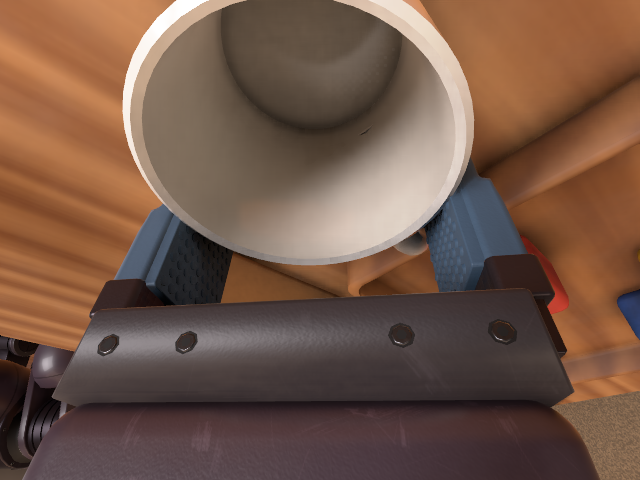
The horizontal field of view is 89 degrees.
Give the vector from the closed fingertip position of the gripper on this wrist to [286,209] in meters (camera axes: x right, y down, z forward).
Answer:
(-0.013, 0.007, 0.001)

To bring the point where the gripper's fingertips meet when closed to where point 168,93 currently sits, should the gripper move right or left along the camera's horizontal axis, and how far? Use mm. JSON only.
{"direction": "left", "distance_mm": 42}

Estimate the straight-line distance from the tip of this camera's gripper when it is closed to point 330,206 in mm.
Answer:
7

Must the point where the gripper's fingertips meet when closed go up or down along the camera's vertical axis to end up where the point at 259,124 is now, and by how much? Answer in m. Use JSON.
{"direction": "up", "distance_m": 0.035}

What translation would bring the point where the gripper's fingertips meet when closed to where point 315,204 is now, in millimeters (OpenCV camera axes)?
(-2, 5, 3)

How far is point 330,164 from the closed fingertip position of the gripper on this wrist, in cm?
2.3

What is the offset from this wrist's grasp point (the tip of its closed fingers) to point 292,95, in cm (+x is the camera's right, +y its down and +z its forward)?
(-1.3, -4.8, 2.2)

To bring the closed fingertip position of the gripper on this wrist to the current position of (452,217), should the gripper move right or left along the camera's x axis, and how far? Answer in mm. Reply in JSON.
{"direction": "right", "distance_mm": 36}

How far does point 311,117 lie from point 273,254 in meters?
0.080

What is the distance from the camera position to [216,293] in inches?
4.85

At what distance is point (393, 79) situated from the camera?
0.143 metres

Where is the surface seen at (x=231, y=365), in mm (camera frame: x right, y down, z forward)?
(-17, 24, 63)

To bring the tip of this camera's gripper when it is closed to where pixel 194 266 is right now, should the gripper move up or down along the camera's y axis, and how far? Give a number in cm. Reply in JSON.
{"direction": "down", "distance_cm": 2.8}

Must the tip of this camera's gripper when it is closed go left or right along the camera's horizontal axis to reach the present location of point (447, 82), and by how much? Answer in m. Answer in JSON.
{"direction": "right", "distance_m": 0.026}

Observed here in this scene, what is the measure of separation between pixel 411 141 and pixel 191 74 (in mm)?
77

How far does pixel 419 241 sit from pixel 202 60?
10.3 cm

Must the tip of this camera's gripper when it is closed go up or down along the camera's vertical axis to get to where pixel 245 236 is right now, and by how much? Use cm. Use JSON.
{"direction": "down", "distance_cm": 1.8}

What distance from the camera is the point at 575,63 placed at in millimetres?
154

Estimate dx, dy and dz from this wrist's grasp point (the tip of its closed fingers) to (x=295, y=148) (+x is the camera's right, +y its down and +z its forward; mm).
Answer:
(-12, -24, 25)

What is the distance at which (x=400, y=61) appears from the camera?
5.37 inches
